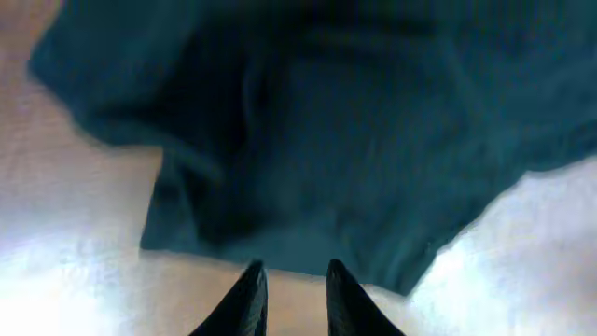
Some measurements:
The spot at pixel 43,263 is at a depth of 11 cm.
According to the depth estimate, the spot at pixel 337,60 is 11 cm from the camera.
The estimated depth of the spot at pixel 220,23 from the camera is 10 cm.
